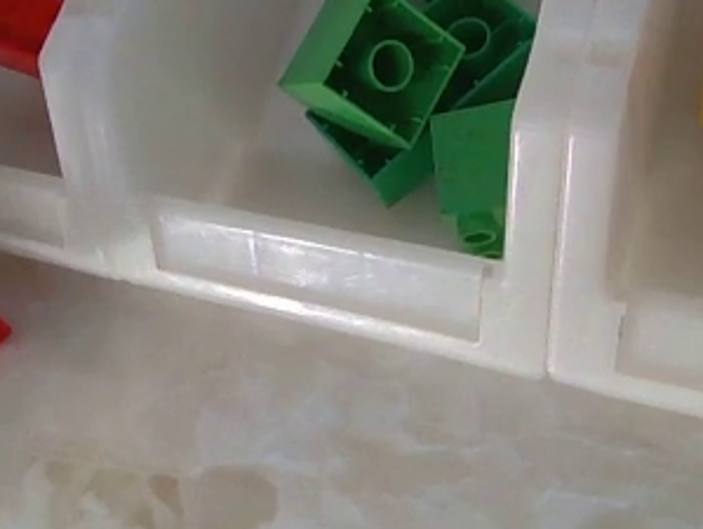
Input: distance the spot at pixel (114, 424) and the containers at (316, 269)
Give it in cm. Leave out the unit.
Output: 9.3
Input: What's the range from the camera to the spot at pixel (678, 429) (cm)? Leave out the unit.
Output: 23.0
Input: Which object has the greater depth, the spot at pixel (12, 429) or the spot at pixel (469, 243)?
Output: spot at pixel (12, 429)
